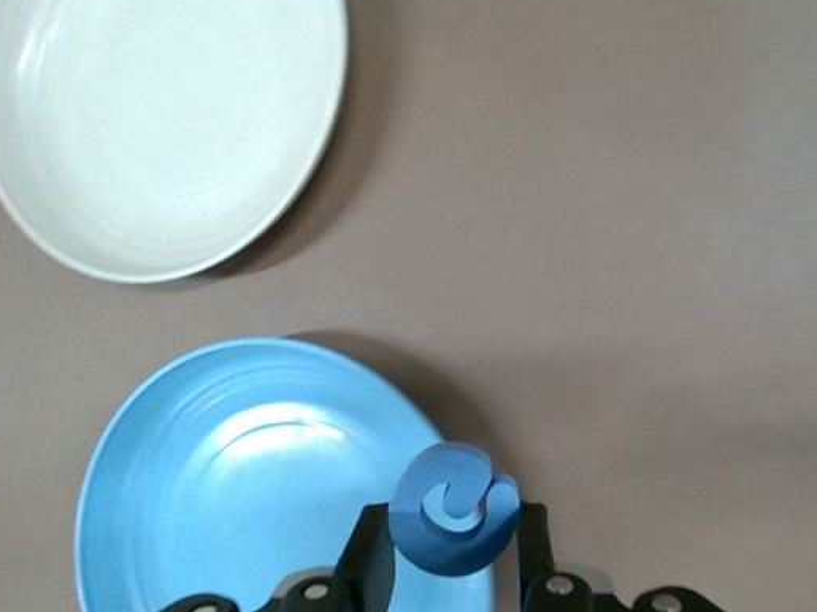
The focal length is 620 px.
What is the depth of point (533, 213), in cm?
26.1
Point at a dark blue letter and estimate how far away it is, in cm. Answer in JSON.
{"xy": [454, 508], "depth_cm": 15.2}
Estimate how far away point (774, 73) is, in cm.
23.9
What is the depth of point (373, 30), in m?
0.277
